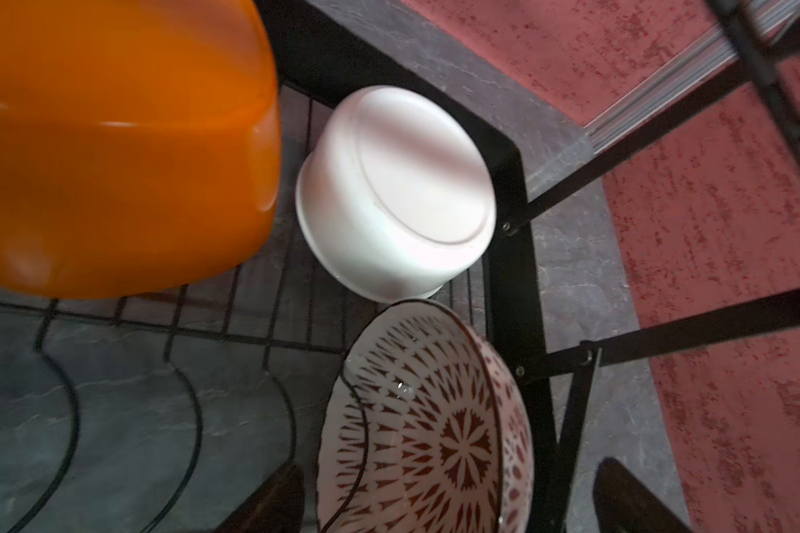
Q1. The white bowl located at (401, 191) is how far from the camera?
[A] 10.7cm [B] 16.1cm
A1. B

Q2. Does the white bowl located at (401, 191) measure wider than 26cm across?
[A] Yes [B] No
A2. B

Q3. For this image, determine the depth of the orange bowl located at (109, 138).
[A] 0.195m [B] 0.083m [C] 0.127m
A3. B

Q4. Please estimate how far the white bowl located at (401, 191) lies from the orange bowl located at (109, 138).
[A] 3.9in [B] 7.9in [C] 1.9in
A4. A

